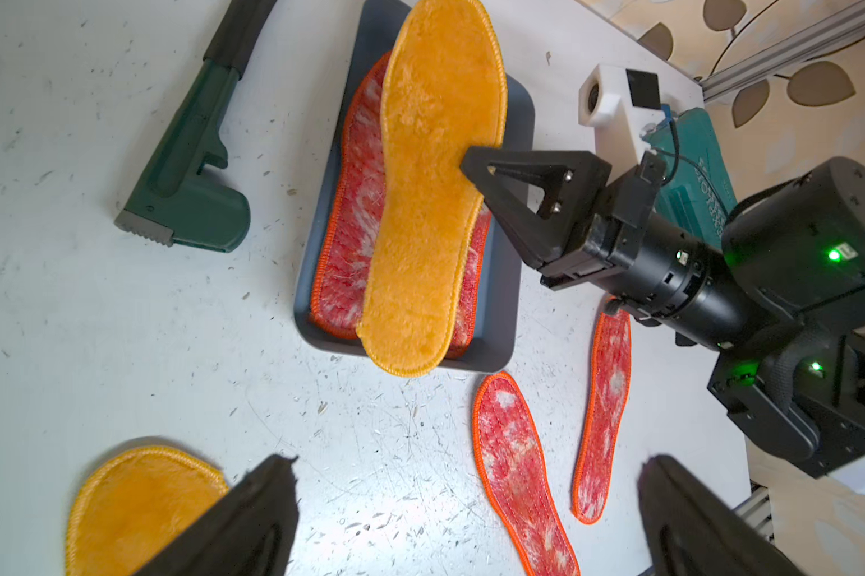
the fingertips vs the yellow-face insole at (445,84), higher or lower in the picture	lower
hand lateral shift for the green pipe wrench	left: 17.6 cm
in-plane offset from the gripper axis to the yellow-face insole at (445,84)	left: 1.6 cm, up: 7.4 cm
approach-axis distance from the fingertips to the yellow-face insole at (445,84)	19.7 cm
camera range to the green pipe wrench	22.6 cm
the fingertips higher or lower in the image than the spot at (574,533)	higher
